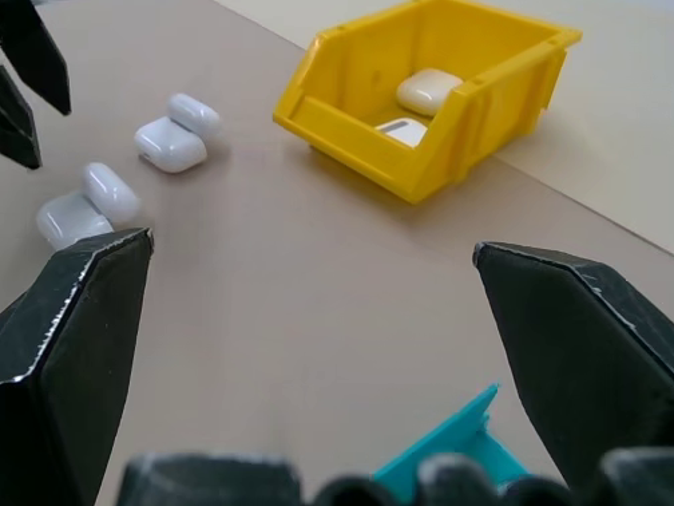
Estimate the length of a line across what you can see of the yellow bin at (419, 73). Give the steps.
Physical size ≈ 14.9 cm
Opposite edges: (337, 27), (523, 133)
Apparent size = sqrt((523 - 337)^2 + (133 - 27)^2) = 214 px
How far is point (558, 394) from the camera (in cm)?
7.6
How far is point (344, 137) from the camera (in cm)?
31.4
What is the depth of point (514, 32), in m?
0.365
